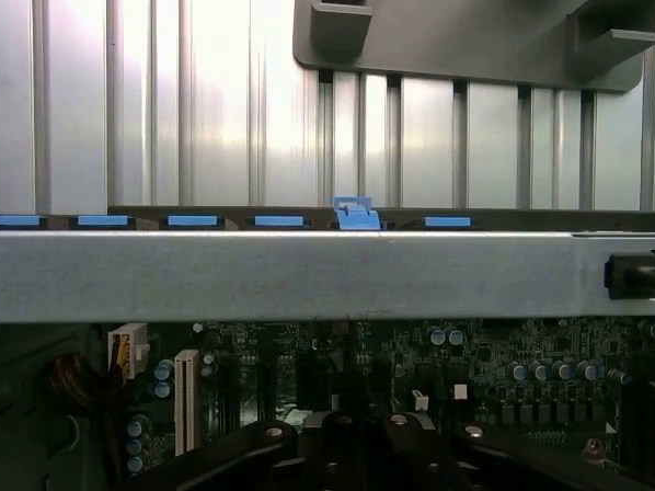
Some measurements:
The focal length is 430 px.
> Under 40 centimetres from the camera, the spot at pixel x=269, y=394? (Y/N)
Y
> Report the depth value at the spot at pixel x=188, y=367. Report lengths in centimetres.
21.5 centimetres
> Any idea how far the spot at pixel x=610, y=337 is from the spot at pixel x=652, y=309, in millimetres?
184 millimetres
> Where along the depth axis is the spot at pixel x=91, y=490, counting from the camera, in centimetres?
20.4 centimetres
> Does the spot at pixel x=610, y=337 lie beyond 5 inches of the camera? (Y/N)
Y
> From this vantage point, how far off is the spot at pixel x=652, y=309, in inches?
3.4 inches
